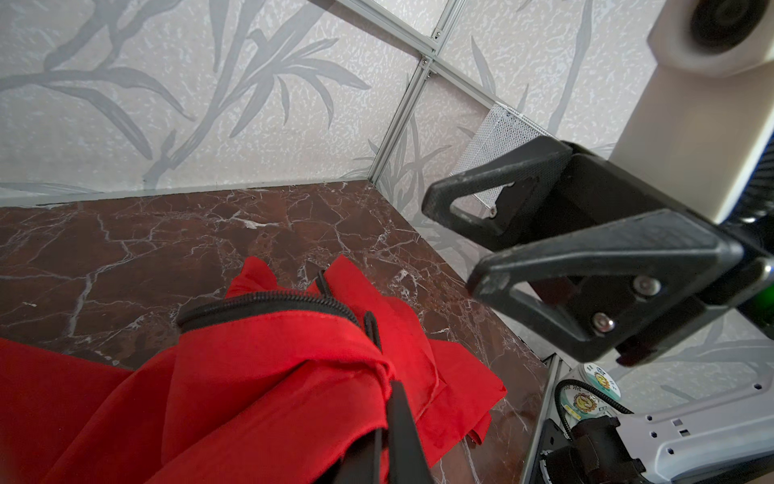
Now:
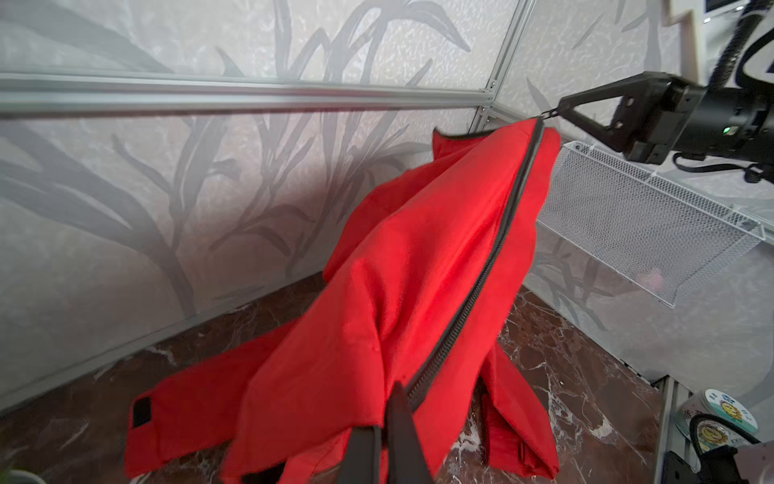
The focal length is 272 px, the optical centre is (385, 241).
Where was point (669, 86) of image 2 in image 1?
moved
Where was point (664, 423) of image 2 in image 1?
[547, 394]
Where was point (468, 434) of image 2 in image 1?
hidden
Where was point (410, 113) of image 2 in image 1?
[341, 23]
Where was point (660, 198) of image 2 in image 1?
hidden
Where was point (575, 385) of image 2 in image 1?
[473, 353]
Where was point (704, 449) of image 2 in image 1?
[576, 418]
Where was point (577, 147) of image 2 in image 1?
[508, 114]
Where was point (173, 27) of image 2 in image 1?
out of view
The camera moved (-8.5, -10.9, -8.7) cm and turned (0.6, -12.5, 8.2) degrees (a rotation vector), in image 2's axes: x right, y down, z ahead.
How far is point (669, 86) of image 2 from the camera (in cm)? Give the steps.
In image 1: it moved, so can't triangulate
Depth ≈ 25.6 cm
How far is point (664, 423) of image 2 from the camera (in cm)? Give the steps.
In image 1: (547, 394)
Lens distortion: small, but non-square pixels can throw off triangulation
Depth ≈ 57.7 cm
